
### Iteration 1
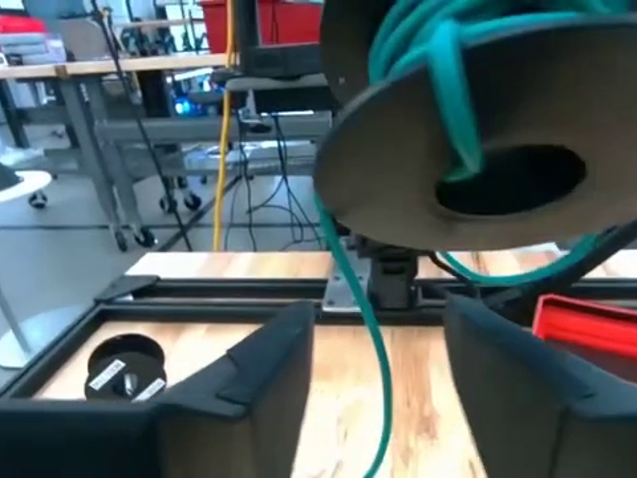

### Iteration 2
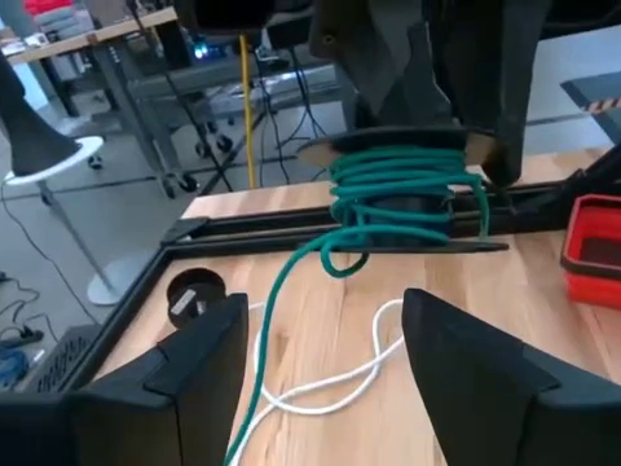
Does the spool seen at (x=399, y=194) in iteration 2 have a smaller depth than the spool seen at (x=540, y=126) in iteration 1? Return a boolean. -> false

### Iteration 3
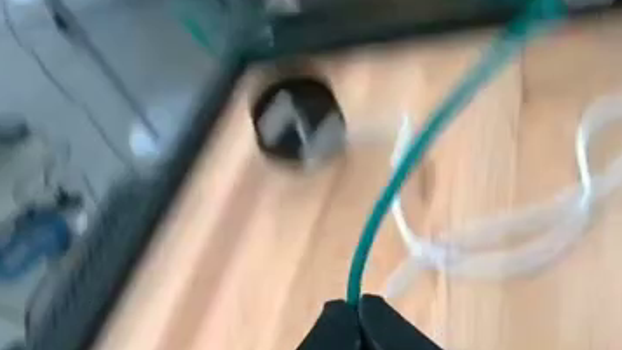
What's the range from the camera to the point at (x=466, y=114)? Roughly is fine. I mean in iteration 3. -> 42 cm
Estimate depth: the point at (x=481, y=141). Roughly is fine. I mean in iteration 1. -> 6 cm
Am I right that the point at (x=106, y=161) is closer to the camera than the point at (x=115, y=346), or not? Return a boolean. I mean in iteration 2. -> false
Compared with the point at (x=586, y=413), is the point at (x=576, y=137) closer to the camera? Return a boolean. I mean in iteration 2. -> false
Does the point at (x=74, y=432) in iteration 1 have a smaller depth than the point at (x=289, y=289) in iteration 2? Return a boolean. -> true
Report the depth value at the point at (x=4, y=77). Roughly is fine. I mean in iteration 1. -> 219 cm
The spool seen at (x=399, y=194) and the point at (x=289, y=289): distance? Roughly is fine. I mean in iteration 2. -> 39 cm
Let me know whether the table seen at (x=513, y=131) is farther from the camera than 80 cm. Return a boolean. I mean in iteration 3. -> false
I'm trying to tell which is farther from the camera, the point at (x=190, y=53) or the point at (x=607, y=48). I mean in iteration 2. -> the point at (x=607, y=48)
